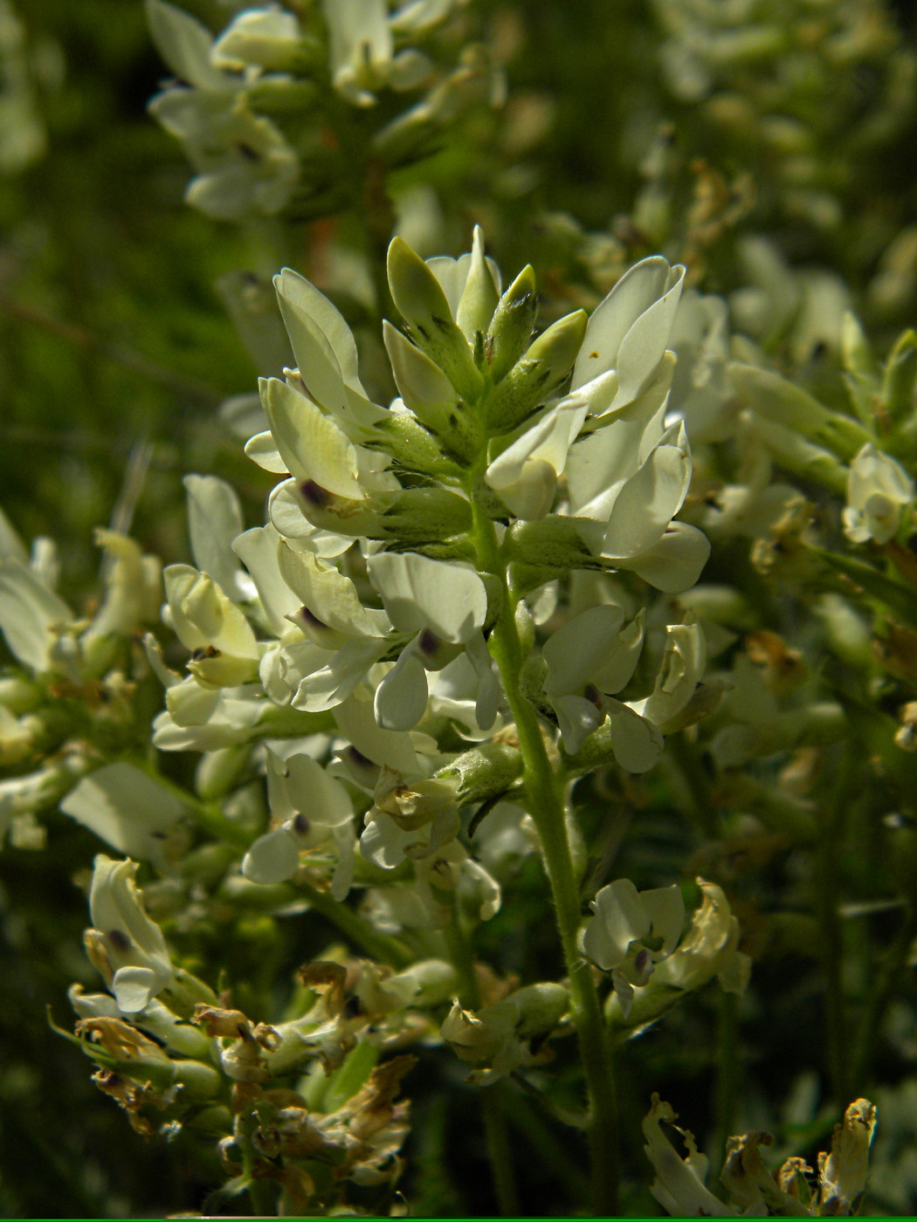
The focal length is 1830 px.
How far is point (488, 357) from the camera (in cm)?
13.2
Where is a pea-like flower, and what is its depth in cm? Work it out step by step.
Pixel: (126, 937)
Opposite edges: (103, 853), (143, 1007)
Apparent size = √((143 - 103)² + (1007 - 853)²) = 159 px
Actual size ≈ 1.3 cm
Distance from the camera = focal length × actual size / apparent size = 1830 × 1.3 / 159 = 15.0 cm
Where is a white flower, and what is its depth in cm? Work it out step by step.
Pixel: (638, 497)
Opposite edges: (614, 419), (665, 590)
Apparent size = √((665 - 614)² + (590 - 419)²) = 178 px
Actual size ≈ 1.3 cm
Distance from the camera = focal length × actual size / apparent size = 1830 × 1.3 / 178 = 13.4 cm
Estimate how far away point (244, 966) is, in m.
0.17
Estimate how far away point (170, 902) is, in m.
0.16
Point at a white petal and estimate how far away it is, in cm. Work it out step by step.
Pixel: (318, 341)
Opposite edges: (287, 268), (345, 409)
Apparent size = √((345 - 287)² + (409 - 268)²) = 152 px
Actual size ≈ 1.1 cm
Distance from the camera = focal length × actual size / apparent size = 1830 × 1.1 / 152 = 13.2 cm
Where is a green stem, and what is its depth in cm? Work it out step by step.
Pixel: (560, 877)
Opposite edges: (477, 506), (614, 1210)
Apparent size = √((614 - 477)² + (1210 - 506)²) = 717 px
Actual size ≈ 5.3 cm
Distance from the camera = focal length × actual size / apparent size = 1830 × 5.3 / 717 = 13.5 cm
